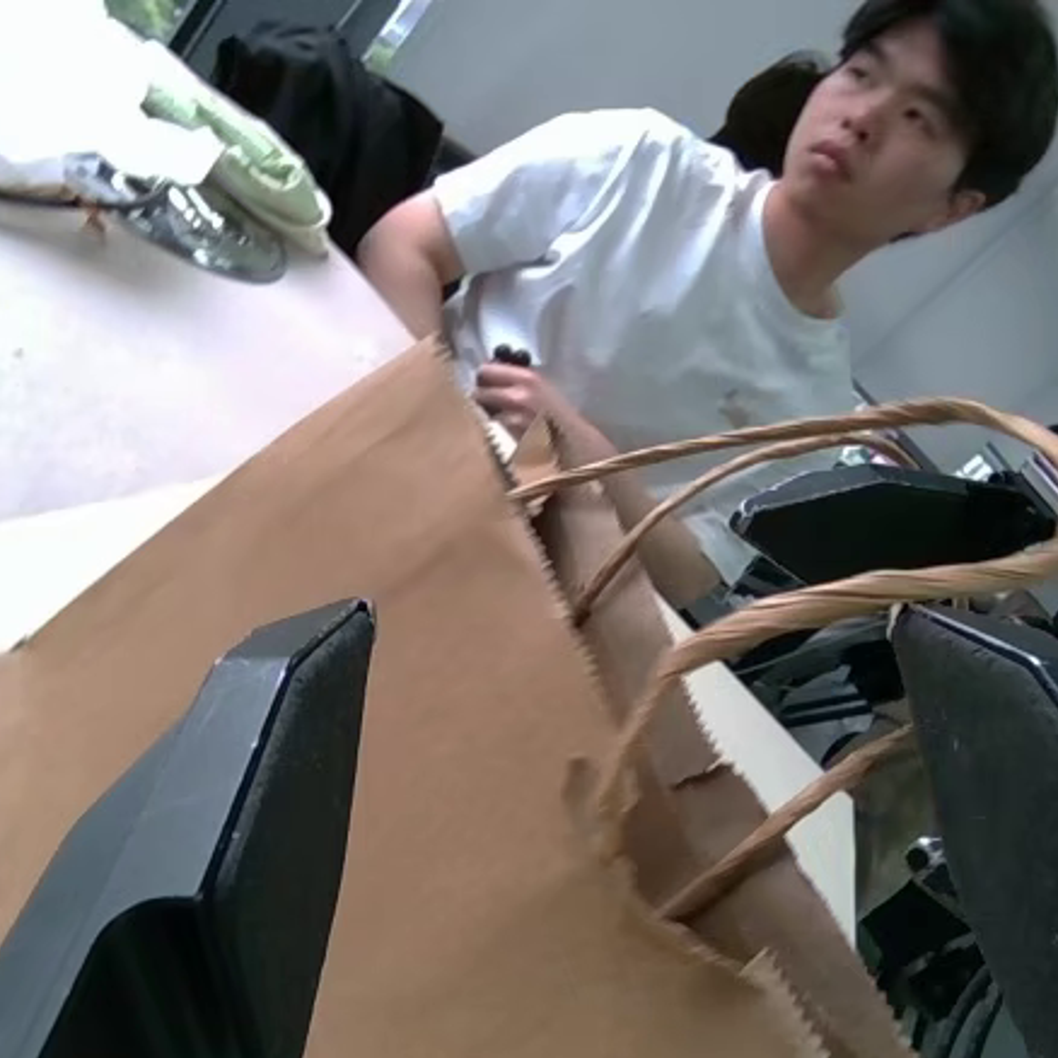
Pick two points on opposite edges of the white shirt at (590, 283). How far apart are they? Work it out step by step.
Actual size ≈ 30.9 cm
Opposite edges: (448, 308), (767, 253)
Apparent size = √((767 − 448)² + (308 − 253)²) = 324 px
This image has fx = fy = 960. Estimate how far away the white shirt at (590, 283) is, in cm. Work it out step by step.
Distance = focal length × actual size / apparent size = 960 × 30.9 / 324 = 91.6 cm
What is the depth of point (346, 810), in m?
0.092
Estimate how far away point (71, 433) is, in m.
0.339
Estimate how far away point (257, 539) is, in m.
0.208
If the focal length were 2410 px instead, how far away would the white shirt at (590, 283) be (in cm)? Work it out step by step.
Distance = focal length × actual size / apparent size = 2410 × 30.9 / 324 = 229.8 cm
